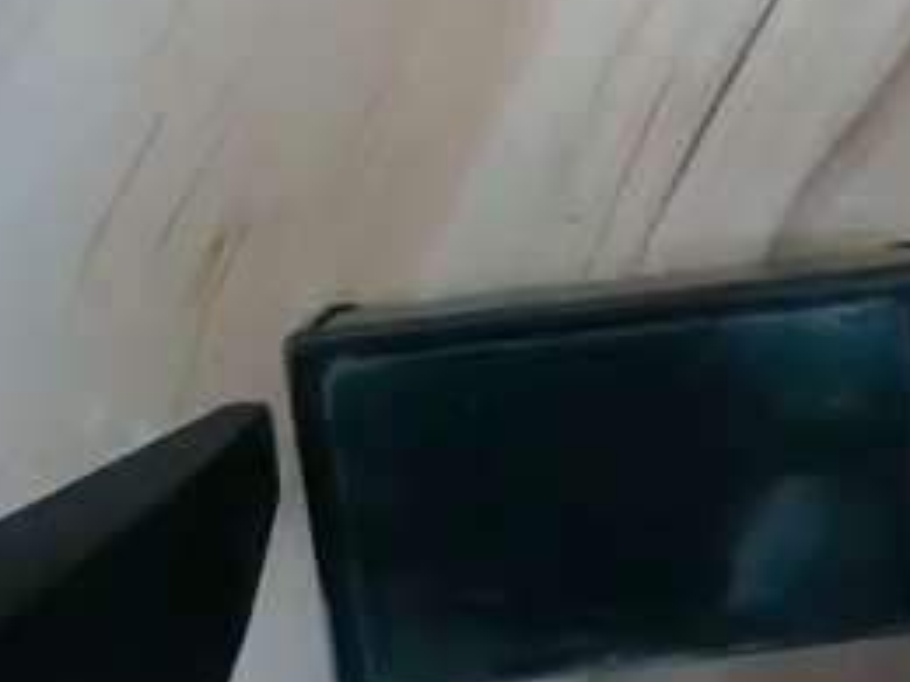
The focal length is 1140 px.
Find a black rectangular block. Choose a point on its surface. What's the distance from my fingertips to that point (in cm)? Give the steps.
Where the fingertips would meet: pixel (675, 446), depth ≈ 11.0 cm
Black rectangular block: pixel (642, 477), depth ≈ 9.7 cm
Ahead = object depth - fingertip depth = 9.7 - 11.0 = -1.3 cm
Right of the fingertips ≈ -0.4 cm
Down from the fingertips ≈ 0.1 cm
Straight-line distance = sqrt(ahead^2 + right^2 + down^2) = sqrt((-1.3)^2 + (-0.4)^2 + 0.1^2) = 1.4 cm
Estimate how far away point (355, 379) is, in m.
0.10
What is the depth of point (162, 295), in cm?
10.9
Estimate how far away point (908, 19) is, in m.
0.11
